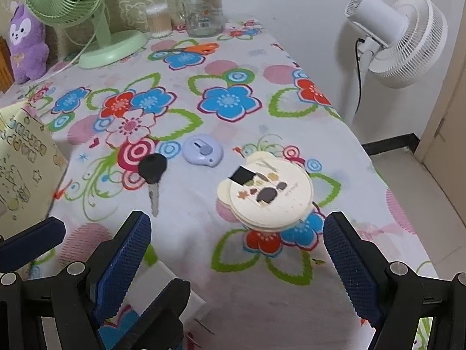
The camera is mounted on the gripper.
For the purple plush toy to come late in a sideways sweep across the picture, which side should the sweep start on, right or left?
right
Which edge of the image, right or left, should be trimmed inward to remove the car key at (153, 173) while keeping the purple plush toy?
right
If the image were cropped to keep only x < width / 2, would the white standing fan be cut out?
yes
If the robot grabbed at the view's centre and missed the car key at (153, 173), on which side of the car key at (153, 173) did that attempt land, right or left?
right
Raising the minimum range of a depth filter until one of the purple plush toy or the car key at (153, 173) is dropped, which goes first?
the car key
